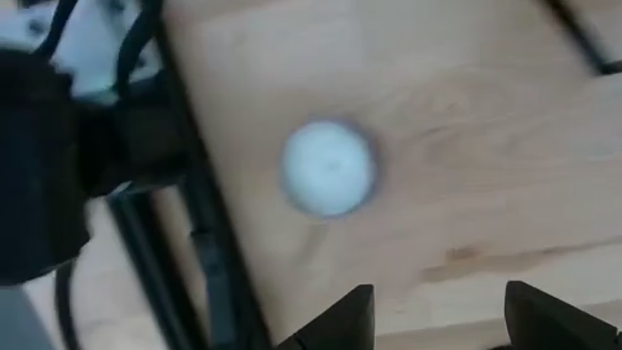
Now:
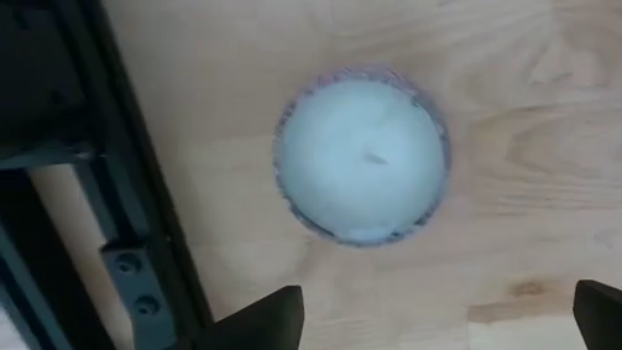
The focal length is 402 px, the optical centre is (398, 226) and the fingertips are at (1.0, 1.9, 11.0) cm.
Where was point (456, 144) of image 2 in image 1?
[391, 154]
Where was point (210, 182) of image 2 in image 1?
[249, 195]
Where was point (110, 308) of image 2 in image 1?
[193, 279]
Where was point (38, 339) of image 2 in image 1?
[159, 314]
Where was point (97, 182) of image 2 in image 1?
[188, 196]
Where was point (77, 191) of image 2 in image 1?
[176, 203]
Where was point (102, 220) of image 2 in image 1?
[190, 218]
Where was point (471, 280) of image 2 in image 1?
[420, 248]
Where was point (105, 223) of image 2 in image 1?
[191, 220]
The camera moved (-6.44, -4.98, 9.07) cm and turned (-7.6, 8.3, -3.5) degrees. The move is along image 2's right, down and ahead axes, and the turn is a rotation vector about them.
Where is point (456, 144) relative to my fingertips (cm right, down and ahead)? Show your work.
In image 1: (391, 154)
Lens distortion: small
Without the rotation = (391, 154) rotated by (7.6, -8.3, 3.5) degrees = (337, 94)
Parallax in x = 337 - 456 = -119 px
Pixels from centre = 337 - 398 = -61 px
Depth = (focal length * move right - pixels from centre * move ahead) / parallax = (402 * (-6.44) - (-61) * 9.07) / (-119) = (-2588.88 - (-553.27)) / (-119) = -2035.61 / (-119) = 17.1 cm
Right of the camera = (x - centre x) * depth / focal length = (456 - 398) * 17.1 / 402 = 2.5 cm
Down from the camera = (y - centre y) * depth / focal length = (144 - 226) * 17.1 / 402 = -3.5 cm
From the fingertips = (right, down, depth) - fingertips = (2.5, -3.5, 17.1) - (1.0, 1.9, 11.0) = (1.5, -5.4, 6.1) cm
Between the fingers? no
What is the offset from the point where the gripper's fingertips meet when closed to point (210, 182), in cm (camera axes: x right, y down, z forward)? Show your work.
In image 1: (249, 195)
Lens distortion: small
Without the rotation = (249, 195) rotated by (7.6, -8.3, 3.5) degrees = (178, 124)
Parallax in y = 124 - 182 = -58 px
Pixels from centre = 124 - 226 = -102 px
Depth = (focal length * move down - pixels from centre * move ahead) / parallax = (402 * (-4.98) - (-102) * 9.07) / (-58) = (-2001.96 - (-925.14)) / (-58) = -1076.82 / (-58) = 18.6 cm
Right of the camera = (x - centre x) * depth / focal length = (210 - 398) * 18.6 / 402 = -8.7 cm
Down from the camera = (y - centre y) * depth / focal length = (182 - 226) * 18.6 / 402 = -2.0 cm
From the fingertips = (right, down, depth) - fingertips = (-8.7, -2.0, 18.6) - (1.0, 1.9, 11.0) = (-9.7, -3.9, 7.6) cm
Between the fingers? no
